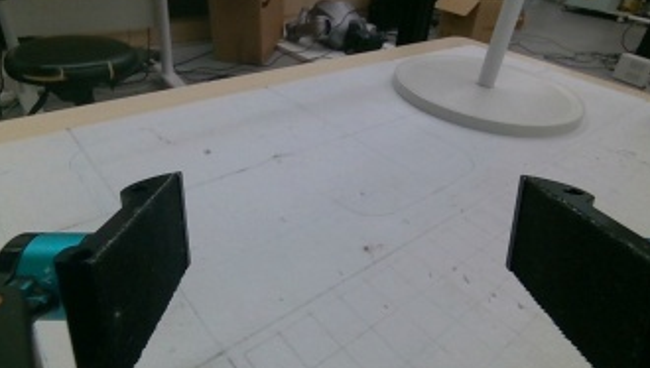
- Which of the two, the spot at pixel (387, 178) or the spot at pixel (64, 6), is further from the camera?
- The spot at pixel (64, 6).
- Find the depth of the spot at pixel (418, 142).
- 15.3 in.
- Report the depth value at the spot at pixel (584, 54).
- 124.9 in.
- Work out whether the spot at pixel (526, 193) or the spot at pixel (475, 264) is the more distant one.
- The spot at pixel (475, 264).
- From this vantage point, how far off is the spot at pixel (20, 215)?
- 10.0 in.
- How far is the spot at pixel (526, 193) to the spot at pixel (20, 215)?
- 11.1 in.
